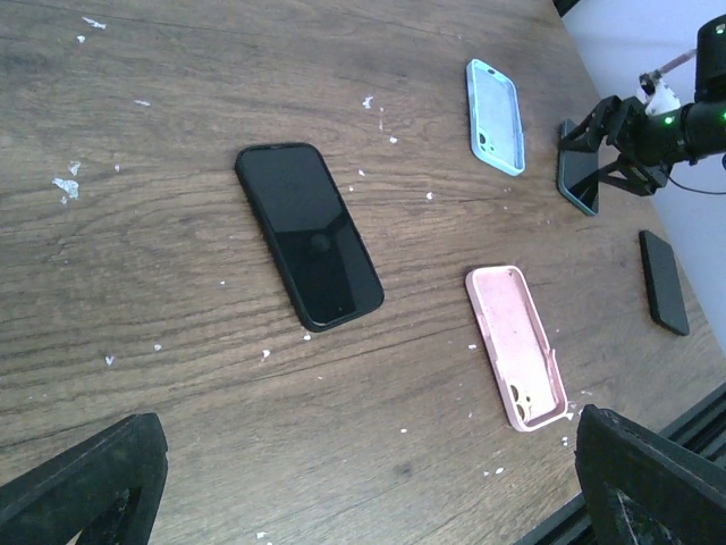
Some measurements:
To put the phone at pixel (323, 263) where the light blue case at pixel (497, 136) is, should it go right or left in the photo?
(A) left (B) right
B
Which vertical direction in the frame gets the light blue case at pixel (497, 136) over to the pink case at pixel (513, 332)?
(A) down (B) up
A
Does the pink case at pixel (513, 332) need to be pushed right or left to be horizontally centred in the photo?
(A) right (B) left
B
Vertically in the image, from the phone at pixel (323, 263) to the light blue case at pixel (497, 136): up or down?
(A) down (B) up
B
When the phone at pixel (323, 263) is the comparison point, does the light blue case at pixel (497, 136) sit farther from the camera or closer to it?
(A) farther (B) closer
A
